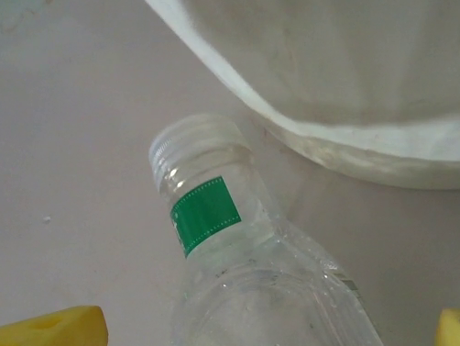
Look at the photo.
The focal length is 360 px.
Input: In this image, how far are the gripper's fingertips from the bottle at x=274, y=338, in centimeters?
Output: 1.0
